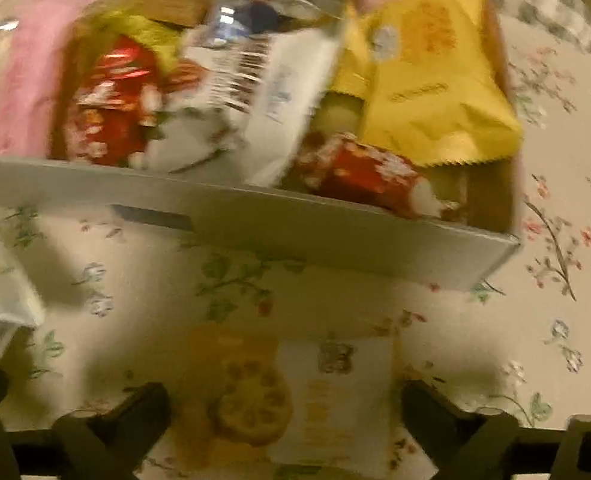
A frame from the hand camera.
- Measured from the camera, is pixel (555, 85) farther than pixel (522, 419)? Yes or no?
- yes
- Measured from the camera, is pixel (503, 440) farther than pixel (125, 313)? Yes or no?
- no
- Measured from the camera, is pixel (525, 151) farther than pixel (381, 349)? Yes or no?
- yes
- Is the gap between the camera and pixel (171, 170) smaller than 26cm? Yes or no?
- yes
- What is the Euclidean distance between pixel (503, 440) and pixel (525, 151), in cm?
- approx. 17.3cm
